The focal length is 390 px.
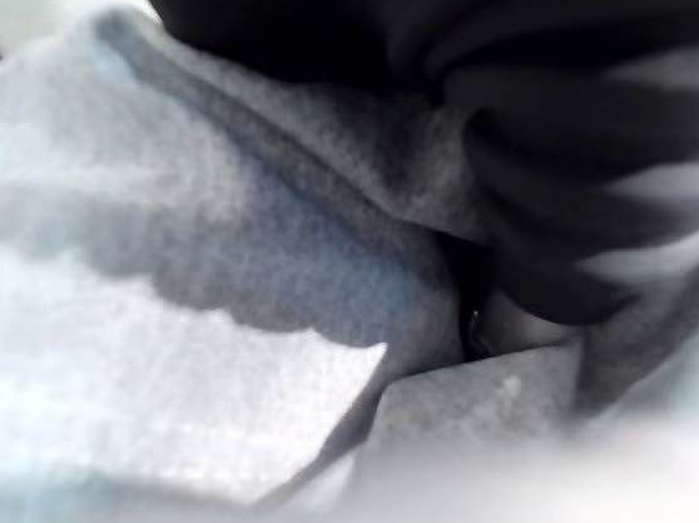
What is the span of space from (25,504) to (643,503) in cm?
12.0

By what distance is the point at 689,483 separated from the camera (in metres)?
0.081

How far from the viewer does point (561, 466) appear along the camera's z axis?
8.0cm

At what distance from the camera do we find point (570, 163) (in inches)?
2.41

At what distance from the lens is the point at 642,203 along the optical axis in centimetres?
5.8

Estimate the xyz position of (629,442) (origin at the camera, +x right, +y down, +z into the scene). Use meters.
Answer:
(0.062, 0.040, 0.081)

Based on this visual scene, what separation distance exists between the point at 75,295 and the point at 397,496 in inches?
3.25

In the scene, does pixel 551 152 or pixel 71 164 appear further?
pixel 71 164

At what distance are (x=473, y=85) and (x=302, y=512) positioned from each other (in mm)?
87

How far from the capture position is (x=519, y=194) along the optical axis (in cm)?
6.9

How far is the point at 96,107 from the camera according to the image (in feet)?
0.304

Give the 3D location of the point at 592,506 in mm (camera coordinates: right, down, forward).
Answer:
(50, 50, 75)

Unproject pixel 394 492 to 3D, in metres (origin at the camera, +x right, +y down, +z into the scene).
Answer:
(0.010, 0.049, 0.080)

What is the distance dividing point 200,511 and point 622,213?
92 mm

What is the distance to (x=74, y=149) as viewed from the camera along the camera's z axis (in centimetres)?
9.4

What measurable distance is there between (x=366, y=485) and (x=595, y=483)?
0.159 feet

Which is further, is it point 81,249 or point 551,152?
point 81,249

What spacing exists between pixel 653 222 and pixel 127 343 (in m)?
0.103

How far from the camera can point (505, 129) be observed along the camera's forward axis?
6.4 centimetres

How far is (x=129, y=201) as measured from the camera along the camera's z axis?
0.090m

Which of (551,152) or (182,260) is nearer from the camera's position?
(551,152)
